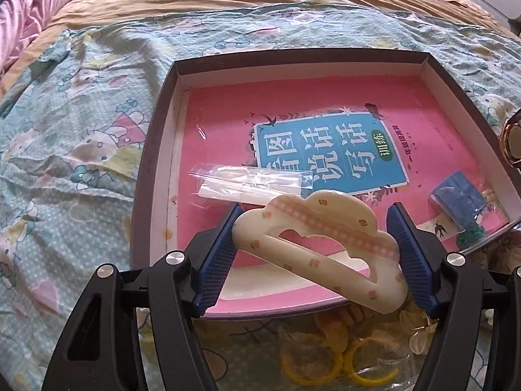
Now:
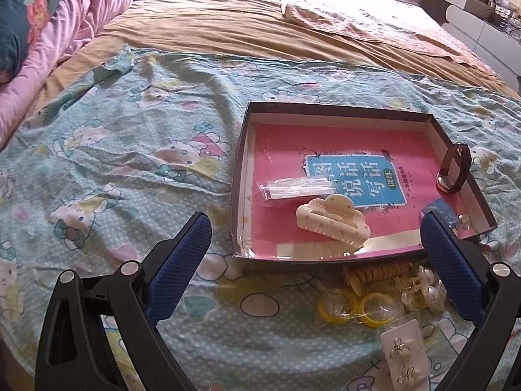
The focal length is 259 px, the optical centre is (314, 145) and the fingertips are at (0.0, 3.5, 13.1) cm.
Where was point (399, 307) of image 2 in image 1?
[406, 355]
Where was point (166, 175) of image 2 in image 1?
[80, 180]
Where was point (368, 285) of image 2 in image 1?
[358, 326]
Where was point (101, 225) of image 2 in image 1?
[21, 258]
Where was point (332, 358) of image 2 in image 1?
out of view
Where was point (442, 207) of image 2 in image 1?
[462, 184]
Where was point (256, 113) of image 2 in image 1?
[187, 75]
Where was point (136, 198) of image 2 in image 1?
[51, 217]
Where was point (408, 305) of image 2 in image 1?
[420, 354]
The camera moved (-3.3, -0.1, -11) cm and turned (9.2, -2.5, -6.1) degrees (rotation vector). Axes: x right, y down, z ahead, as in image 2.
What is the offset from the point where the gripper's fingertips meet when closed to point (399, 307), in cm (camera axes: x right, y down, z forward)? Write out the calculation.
Match in image 1: (406, 355)
Lens distortion: too large to triangulate
Estimated depth ≈ 20.1 cm
Right of the camera ≈ 8.1 cm
Down from the camera ≈ 15.4 cm
From the fingertips = (right, down, depth) - fingertips = (8.1, 15.4, 20.1) - (0.0, 3.5, 13.1) = (8.1, 11.9, 7.0) cm
Would the fingertips close on that exact spot? no
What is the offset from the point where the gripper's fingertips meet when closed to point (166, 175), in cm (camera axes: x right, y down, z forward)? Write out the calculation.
Match in image 1: (80, 180)
Lens distortion: too large to triangulate
Estimated depth ≈ 27.6 cm
Right of the camera ≈ -18.0 cm
Down from the camera ≈ 3.7 cm
From the fingertips = (right, down, depth) - fingertips = (-18.0, 3.7, 27.6) - (0.0, 3.5, 13.1) = (-18.0, 0.2, 14.5) cm
Would the fingertips close on that exact spot? no
